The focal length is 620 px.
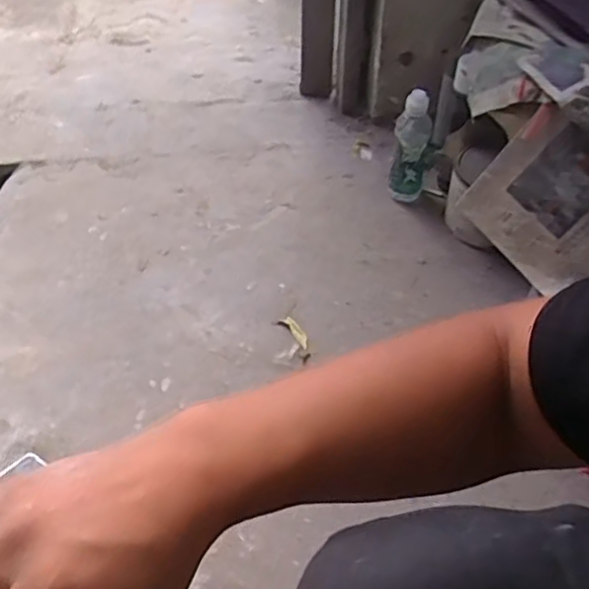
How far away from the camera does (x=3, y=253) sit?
1.19 metres

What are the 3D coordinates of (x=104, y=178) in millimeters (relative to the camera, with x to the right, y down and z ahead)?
(-414, -253, 1348)

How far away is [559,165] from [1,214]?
1041 mm

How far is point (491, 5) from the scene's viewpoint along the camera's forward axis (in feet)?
3.40

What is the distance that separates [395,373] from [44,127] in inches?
55.09

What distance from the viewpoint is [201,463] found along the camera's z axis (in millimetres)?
265

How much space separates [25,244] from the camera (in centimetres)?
119.2

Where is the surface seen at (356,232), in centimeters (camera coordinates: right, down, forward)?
(12.2, -12.2, 122.7)

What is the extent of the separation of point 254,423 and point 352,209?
40.37 inches

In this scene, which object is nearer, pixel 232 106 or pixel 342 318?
pixel 342 318

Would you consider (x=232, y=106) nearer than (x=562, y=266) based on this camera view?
No

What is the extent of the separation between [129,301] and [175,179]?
357 mm

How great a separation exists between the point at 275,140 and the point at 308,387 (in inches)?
46.66

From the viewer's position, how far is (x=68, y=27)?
2175mm

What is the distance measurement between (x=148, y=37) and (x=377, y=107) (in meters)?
1.16

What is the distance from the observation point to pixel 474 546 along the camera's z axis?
499 millimetres

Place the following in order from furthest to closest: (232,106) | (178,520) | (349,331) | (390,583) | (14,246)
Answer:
(232,106)
(14,246)
(349,331)
(390,583)
(178,520)

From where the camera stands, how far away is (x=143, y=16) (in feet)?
7.51

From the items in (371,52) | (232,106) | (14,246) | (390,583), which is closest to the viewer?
(390,583)

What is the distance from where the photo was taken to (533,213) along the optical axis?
962 mm

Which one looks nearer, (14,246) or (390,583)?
(390,583)

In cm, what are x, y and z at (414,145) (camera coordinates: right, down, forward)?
(23.1, -28.6, 119.0)

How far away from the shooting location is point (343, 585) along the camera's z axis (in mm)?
516
